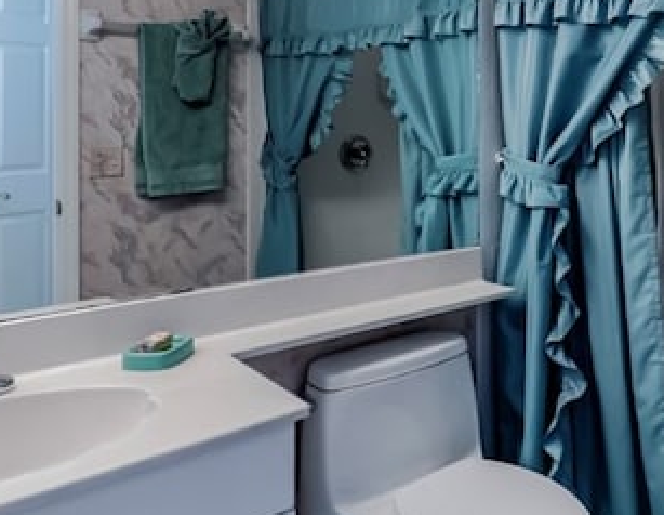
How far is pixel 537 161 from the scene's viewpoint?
6.61 ft

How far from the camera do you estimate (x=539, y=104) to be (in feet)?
6.54

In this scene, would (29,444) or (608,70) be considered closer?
(29,444)

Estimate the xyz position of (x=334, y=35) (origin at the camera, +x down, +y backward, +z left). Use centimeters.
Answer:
(-60, -185, 0)

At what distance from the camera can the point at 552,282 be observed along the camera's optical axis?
2.02 metres

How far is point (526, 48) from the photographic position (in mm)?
2000

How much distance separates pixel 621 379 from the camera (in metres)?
1.96

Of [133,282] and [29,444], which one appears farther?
[133,282]

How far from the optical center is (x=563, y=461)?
6.77 ft

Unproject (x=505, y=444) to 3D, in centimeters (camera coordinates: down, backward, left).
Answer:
(57, -225, -53)

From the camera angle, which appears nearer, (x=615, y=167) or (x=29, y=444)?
(x=29, y=444)

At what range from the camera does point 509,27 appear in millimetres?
2032

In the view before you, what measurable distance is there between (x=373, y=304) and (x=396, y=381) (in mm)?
232

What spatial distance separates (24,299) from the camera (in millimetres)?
1378

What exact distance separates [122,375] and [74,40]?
69 centimetres

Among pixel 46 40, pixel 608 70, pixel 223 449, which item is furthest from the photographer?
pixel 608 70

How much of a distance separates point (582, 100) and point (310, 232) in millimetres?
827

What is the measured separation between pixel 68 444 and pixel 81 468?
0.31 meters

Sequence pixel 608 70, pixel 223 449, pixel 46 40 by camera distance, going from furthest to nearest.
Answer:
pixel 608 70 → pixel 46 40 → pixel 223 449

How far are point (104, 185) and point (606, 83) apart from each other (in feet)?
4.19

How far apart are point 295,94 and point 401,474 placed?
0.98m

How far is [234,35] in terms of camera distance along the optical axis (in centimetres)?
164

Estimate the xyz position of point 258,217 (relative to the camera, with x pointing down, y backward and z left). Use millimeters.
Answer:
(-103, -1728, 181)
